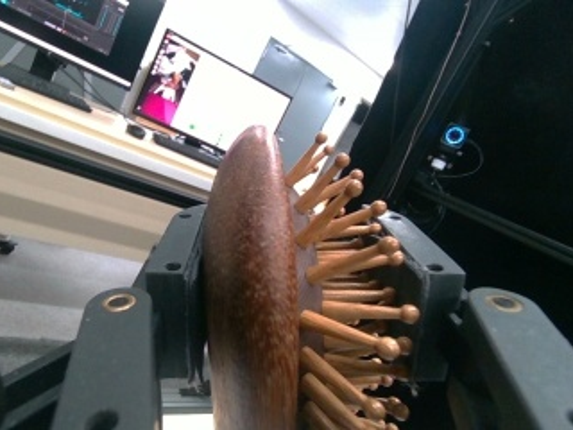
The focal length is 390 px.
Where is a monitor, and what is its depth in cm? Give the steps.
Pixel: (203, 99)
Edges: (192, 140), (228, 64)
Span in the image = √((228 − 192)² + (140 − 64)²) = 84 px
Physical span ≈ 35.1 cm
Depth = focal length × physical span ÷ span in the image = 390 × 35.1 ÷ 84 = 163.0 cm
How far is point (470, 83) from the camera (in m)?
1.341
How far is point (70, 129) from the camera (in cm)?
110.8
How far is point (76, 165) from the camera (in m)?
0.910
